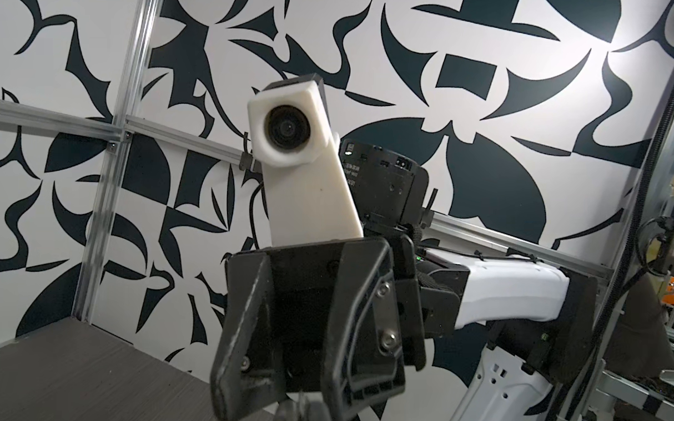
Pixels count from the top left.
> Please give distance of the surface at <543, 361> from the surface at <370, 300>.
362 millimetres
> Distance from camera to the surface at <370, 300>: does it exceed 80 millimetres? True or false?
true
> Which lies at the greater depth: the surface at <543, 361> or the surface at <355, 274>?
the surface at <543, 361>
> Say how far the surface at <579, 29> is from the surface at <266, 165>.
748 millimetres
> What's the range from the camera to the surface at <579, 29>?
707 millimetres
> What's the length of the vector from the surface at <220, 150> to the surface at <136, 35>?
315 millimetres
